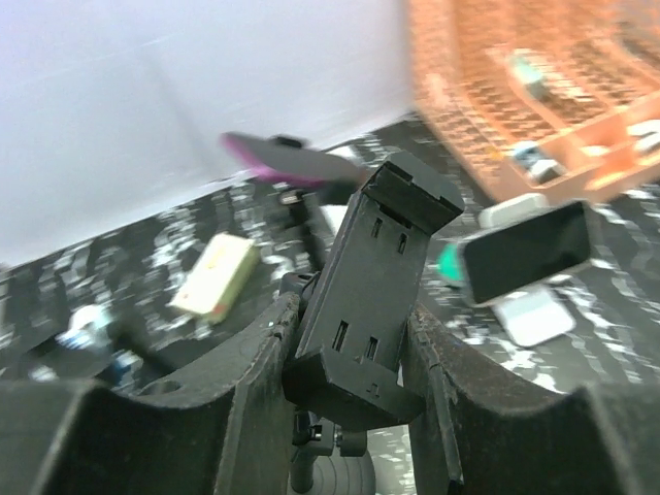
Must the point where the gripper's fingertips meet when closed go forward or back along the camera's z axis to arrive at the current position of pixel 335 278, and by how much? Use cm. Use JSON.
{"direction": "back", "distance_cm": 2.9}

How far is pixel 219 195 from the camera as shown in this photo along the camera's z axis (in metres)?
0.707

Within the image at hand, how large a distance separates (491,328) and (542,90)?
38.7 centimetres

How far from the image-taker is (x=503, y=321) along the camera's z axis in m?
0.489

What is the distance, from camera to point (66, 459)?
1.37 inches

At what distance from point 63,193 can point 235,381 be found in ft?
2.274

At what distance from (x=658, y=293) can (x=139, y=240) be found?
0.687 meters

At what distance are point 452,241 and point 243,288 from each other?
0.279 meters

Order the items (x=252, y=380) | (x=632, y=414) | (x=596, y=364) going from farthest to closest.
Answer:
1. (x=596, y=364)
2. (x=252, y=380)
3. (x=632, y=414)

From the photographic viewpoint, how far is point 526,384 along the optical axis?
75 mm

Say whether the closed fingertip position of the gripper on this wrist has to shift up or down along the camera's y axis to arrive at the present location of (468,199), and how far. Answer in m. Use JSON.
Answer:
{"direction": "up", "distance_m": 0.085}

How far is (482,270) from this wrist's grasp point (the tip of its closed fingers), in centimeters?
31.9

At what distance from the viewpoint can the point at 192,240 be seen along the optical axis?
0.660 metres

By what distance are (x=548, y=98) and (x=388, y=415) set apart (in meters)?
0.695

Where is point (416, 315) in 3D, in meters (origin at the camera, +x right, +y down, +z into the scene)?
(0.023, 0.018, 0.120)

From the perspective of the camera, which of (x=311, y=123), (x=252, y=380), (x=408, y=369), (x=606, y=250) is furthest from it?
(x=311, y=123)

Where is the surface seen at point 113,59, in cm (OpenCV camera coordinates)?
(-25.9, -22.6, 55.1)

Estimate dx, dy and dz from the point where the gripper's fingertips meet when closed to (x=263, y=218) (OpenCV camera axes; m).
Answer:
(-0.103, -0.062, 0.510)

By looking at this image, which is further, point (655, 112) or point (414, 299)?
point (655, 112)

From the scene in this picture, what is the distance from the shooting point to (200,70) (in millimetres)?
590

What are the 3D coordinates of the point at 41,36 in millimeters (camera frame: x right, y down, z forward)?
(-318, -234, 512)

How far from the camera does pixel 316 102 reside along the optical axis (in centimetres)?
67.8

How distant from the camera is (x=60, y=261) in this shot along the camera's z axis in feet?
2.255

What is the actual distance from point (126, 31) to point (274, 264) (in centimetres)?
32.8

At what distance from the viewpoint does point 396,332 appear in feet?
0.394

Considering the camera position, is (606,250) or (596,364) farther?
(606,250)

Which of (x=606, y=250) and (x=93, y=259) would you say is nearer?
(x=606, y=250)
